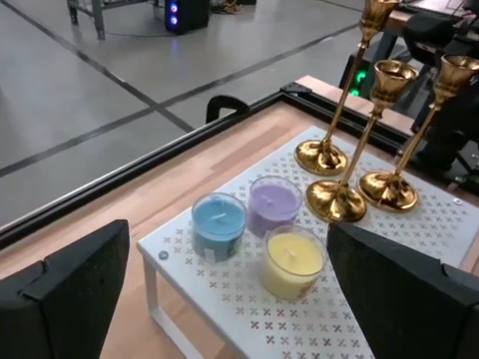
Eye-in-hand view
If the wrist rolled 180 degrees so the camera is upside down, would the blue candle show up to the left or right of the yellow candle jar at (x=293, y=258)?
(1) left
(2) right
(2)

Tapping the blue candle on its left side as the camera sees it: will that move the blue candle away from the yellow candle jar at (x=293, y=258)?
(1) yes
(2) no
(2)

